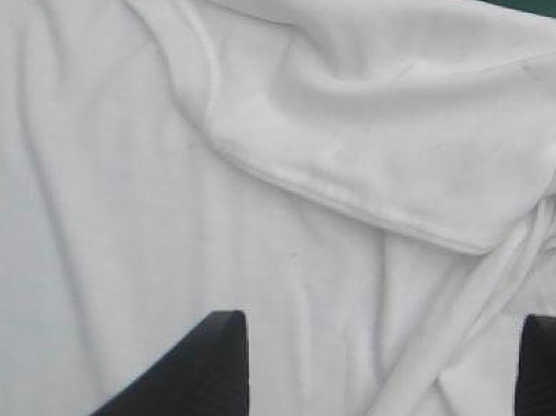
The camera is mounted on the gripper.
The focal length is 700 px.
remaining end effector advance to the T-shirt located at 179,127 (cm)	25.4
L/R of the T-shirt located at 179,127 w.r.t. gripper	left
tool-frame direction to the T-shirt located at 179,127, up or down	down
